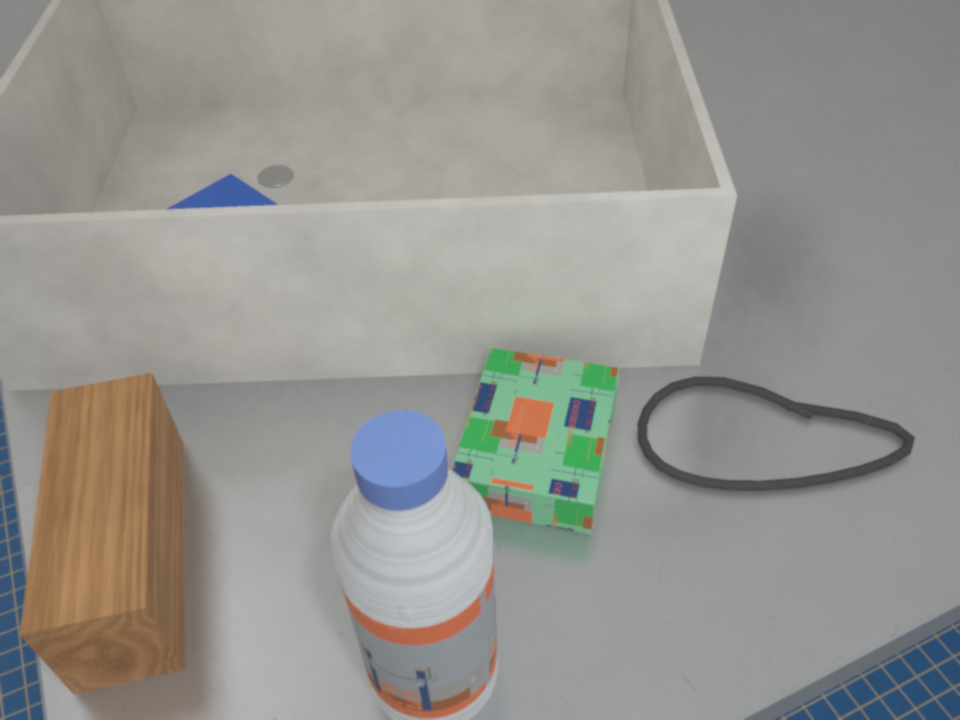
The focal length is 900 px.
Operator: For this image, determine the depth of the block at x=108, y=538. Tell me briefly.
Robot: Maybe 38.2 cm.
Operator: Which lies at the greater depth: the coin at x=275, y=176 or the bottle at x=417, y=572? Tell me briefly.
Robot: The coin lies farther out.
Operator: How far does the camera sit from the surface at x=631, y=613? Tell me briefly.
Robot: Approximately 41.4 cm.
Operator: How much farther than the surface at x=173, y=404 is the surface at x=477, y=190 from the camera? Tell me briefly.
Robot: The surface at x=477, y=190 is farther by 12.2 cm.
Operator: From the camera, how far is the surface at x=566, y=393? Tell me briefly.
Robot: Around 46.9 cm.
